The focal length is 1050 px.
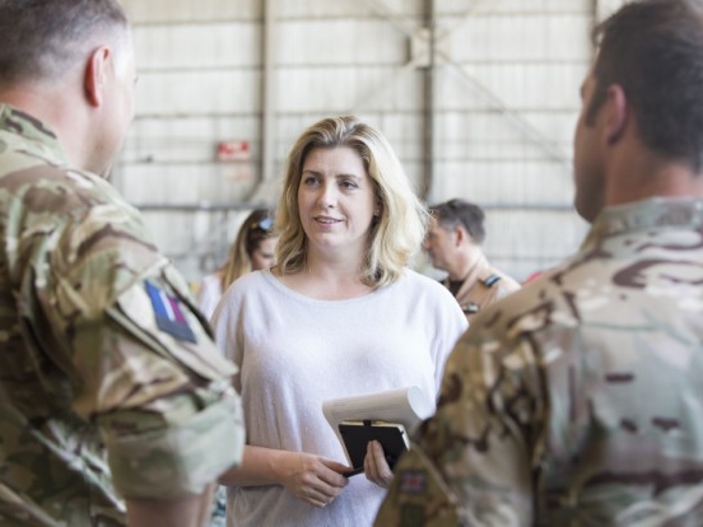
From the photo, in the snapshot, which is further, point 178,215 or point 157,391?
point 178,215

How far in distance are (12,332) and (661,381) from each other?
0.91m

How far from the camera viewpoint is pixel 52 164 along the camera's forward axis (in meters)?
1.58

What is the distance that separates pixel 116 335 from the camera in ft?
4.63

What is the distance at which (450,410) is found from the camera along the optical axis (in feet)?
4.45

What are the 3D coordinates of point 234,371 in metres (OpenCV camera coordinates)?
(-0.17, 0.15, 1.51)

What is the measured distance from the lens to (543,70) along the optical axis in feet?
51.4

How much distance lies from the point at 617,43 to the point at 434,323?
137cm

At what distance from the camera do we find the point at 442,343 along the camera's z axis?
268 cm

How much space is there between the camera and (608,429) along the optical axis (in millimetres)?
1285

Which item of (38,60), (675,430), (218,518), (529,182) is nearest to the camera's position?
(675,430)

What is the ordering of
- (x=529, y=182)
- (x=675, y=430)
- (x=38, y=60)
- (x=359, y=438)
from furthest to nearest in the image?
1. (x=529, y=182)
2. (x=359, y=438)
3. (x=38, y=60)
4. (x=675, y=430)

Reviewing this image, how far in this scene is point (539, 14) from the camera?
15.6 metres

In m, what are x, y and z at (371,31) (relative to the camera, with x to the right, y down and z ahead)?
(0.30, -3.51, 15.90)

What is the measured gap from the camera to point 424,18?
16.0 metres

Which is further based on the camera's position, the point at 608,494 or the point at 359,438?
the point at 359,438

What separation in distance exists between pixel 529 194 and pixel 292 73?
13.3 ft

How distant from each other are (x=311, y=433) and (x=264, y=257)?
8.49 ft

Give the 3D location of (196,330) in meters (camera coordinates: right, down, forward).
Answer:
(-0.22, 0.10, 1.50)

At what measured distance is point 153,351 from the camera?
142 cm

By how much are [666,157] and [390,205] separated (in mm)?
1483

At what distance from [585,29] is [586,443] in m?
14.7

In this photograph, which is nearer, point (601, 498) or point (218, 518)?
point (601, 498)
